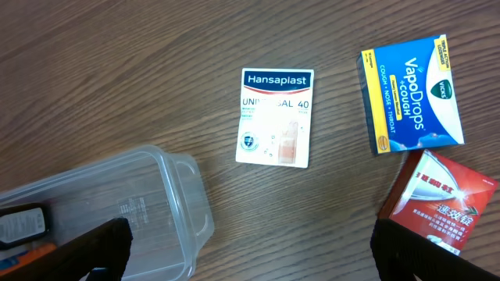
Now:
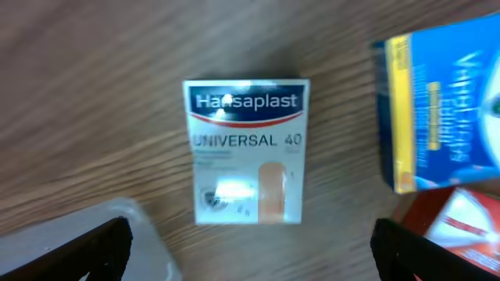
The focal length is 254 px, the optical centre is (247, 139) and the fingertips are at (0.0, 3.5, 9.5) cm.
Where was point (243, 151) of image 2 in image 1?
[271, 109]
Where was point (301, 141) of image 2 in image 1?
[309, 107]
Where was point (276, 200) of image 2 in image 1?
[290, 145]
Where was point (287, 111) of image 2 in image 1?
[300, 86]
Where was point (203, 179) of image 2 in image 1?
[244, 127]
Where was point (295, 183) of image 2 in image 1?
[304, 135]
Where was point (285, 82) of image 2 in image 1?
[299, 70]
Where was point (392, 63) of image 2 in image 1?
[365, 64]
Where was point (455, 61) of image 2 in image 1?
[404, 63]
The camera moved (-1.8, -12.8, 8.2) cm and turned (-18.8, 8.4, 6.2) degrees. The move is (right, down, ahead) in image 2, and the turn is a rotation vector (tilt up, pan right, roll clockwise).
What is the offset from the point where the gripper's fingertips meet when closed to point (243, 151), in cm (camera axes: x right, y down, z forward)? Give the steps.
In image 1: (271, 109)
Lens distortion: small
Without the rotation = (271, 109) rotated by (18.8, -8.4, -6.2) degrees = (225, 17)
Disparity in y = 17 - 151 = -134 px
Pixels from centre = 17 - 139 = -122 px
Depth = (focal length × move down - pixels from centre × move ahead) / disparity = (254 × (-12.8) - (-122) × 8.2) / (-134) = (-3251.2 - (-1000.4)) / (-134) = -2250.8 / (-134) = 16.8 cm
Right of the camera = (x - centre x) × depth / focal length = (243 - 247) × 16.8 / 254 = -0.3 cm
Down from the camera = (y - centre y) × depth / focal length = (151 - 139) × 16.8 / 254 = 0.8 cm
From the fingertips = (right, down, depth) - fingertips = (-0.3, 0.8, 16.8) - (0.0, 3.5, 9.5) = (-0.3, -2.7, 7.3) cm
Would closing now pinch that exact spot? no
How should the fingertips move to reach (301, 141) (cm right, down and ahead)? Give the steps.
In image 1: (309, 107)
Lens distortion: small
Without the rotation = (309, 107) rotated by (18.8, -8.4, -6.2) degrees = (266, 12)
Disparity in y = 12 - 141 = -129 px
Pixels from centre = 12 - 139 = -127 px
Depth = (focal length × move down - pixels from centre × move ahead) / disparity = (254 × (-12.8) - (-127) × 8.2) / (-129) = (-3251.2 - (-1041.4)) / (-129) = -2209.8 / (-129) = 17.1 cm
Right of the camera = (x - centre x) × depth / focal length = (301 - 247) × 17.1 / 254 = 3.6 cm
Down from the camera = (y - centre y) × depth / focal length = (141 - 139) × 17.1 / 254 = 0.1 cm
From the fingertips = (right, down, depth) - fingertips = (3.6, 0.1, 17.1) - (0.0, 3.5, 9.5) = (3.6, -3.4, 7.6) cm
Would closing now pinch that exact spot? no
